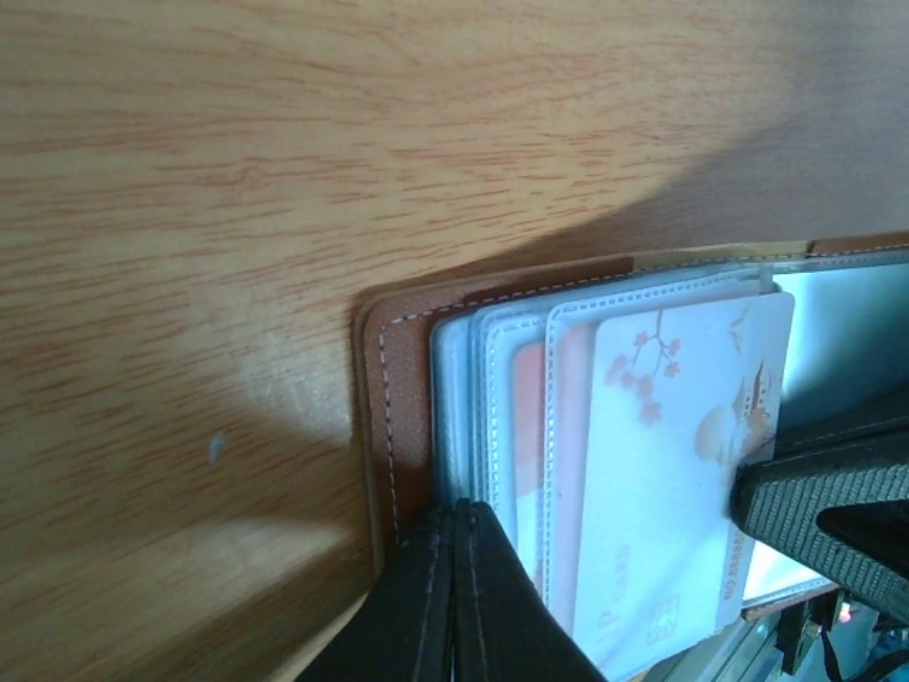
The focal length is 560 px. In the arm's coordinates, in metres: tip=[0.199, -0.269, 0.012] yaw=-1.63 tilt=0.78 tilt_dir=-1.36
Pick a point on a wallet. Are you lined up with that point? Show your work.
Wallet: pixel (847, 284)
Where the gripper would land if lowered vertically: (430, 518)
Gap right in the image ≈ 0.093 m
Gap up in the image ≈ 0.036 m
Image right, in the arm's axes = (cos(yaw), sin(yaw)) = (cos(-1.63), sin(-1.63)) = (-0.059, -0.998)
Image up, in the arm's axes = (-sin(yaw), cos(yaw)) = (0.998, -0.059)
Move = gap right × image right + gap up × image up = 0.093 × (-0.059, -0.998) + 0.036 × (0.998, -0.059) = (0.030, -0.095) m
Goal = tip + move = (0.199, -0.269) + (0.030, -0.095) = (0.229, -0.364) m
Length of the move = √(0.030² + (-0.095)²) = 0.100 m
Lined up (within 0.02 m)? 0.100 ≥ 0.02, so no
